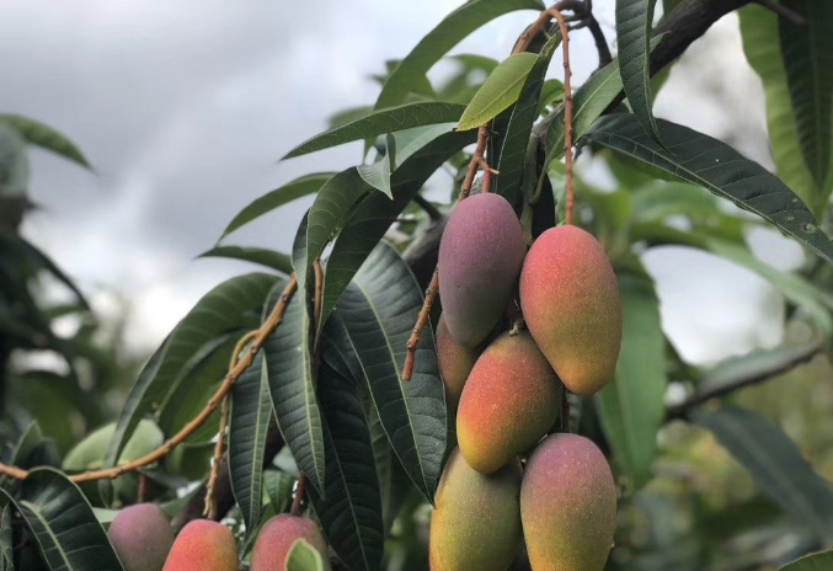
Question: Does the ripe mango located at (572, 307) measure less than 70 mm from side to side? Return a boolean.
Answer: True

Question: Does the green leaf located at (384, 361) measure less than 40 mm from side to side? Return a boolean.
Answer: False

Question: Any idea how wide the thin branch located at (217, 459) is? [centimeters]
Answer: Approximately 0.6 cm.

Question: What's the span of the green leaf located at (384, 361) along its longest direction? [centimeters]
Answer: 18.7 cm end to end.

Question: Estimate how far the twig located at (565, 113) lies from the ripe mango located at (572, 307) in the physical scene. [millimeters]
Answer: Approximately 149 mm.

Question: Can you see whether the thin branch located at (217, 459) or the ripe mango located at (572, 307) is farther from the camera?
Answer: I think the thin branch.

